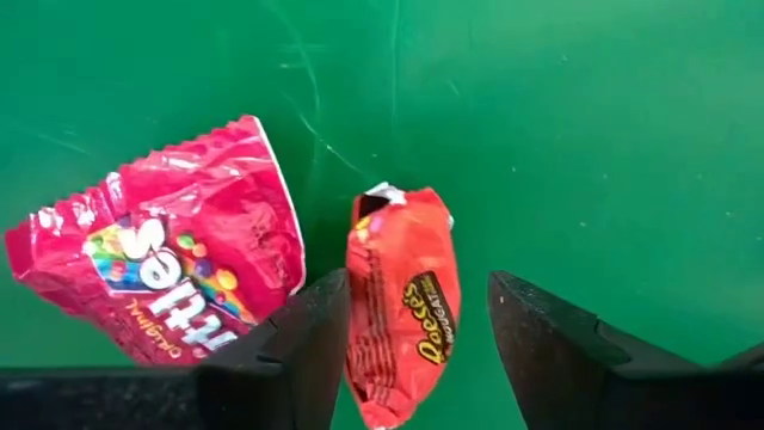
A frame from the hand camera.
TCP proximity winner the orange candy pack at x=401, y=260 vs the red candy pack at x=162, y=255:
the orange candy pack
